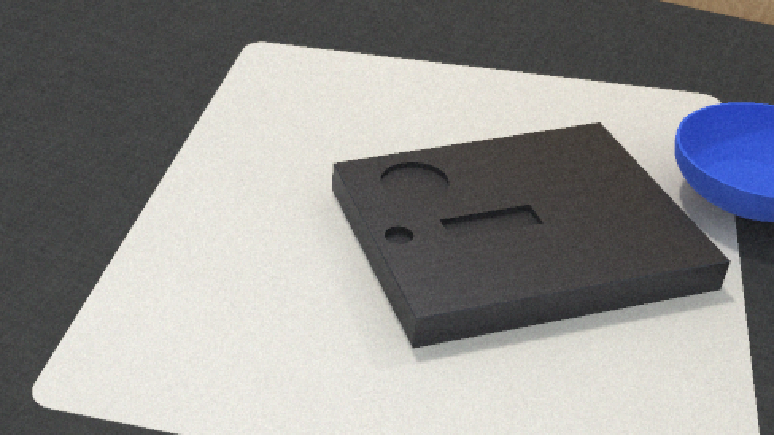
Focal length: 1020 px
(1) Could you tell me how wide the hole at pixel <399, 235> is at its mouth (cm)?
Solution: roughly 1.3 cm
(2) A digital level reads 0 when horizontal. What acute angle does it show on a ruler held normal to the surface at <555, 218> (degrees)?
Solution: roughly 90°
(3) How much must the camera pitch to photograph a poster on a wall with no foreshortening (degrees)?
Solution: roughly 36°
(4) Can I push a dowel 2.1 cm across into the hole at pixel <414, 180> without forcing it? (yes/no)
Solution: yes
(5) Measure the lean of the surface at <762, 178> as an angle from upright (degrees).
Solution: roughly 90°
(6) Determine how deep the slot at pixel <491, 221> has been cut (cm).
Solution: roughly 0.3 cm
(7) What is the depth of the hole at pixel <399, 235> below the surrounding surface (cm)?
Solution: roughly 0.4 cm
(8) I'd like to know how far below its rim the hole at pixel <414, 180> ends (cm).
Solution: roughly 0.3 cm
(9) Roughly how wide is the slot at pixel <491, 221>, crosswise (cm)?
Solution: roughly 1.4 cm
